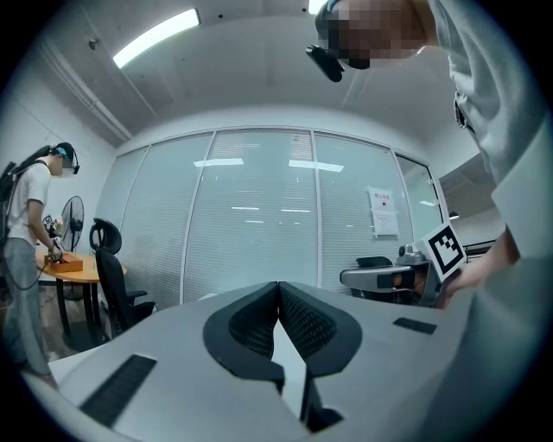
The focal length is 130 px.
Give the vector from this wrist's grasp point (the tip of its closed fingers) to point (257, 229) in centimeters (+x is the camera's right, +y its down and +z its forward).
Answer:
(-17.4, 2.4, 97.5)

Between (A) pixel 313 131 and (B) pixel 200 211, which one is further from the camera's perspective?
(A) pixel 313 131

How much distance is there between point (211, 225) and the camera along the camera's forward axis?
1.087 meters

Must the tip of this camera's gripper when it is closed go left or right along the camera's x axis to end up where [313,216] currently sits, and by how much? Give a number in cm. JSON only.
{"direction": "right", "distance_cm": 30.2}

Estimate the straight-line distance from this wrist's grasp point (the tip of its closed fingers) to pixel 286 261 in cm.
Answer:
96.0

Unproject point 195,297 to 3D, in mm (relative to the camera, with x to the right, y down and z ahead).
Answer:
(-721, 683, 938)

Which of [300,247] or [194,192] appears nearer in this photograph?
[300,247]

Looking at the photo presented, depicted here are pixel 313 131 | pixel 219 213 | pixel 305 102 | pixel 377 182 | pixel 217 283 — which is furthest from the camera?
pixel 305 102

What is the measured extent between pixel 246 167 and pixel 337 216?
993mm

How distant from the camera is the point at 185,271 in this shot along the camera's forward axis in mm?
987

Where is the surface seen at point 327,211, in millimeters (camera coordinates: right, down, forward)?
(446, -81, 1135)

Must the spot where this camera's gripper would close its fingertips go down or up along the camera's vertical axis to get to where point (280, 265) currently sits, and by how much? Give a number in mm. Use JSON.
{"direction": "down", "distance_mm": 314}

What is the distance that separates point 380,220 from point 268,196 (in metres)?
1.147

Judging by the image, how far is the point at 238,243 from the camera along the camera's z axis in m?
1.054

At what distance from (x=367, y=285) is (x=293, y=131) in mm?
1660

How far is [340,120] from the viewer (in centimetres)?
144.3

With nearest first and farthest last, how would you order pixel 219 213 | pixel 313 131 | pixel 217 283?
pixel 217 283, pixel 219 213, pixel 313 131

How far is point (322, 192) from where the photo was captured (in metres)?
1.178

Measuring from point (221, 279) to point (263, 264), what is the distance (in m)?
0.382

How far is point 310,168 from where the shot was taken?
123.2cm

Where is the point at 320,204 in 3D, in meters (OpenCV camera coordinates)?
(0.393, -0.144, 1.148)

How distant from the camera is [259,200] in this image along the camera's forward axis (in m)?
1.145

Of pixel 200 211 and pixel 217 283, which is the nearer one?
pixel 217 283

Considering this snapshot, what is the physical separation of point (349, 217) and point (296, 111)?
60.62 inches

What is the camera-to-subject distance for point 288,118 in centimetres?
141.4

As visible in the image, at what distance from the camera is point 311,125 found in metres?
1.392

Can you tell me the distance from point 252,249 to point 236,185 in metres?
0.615
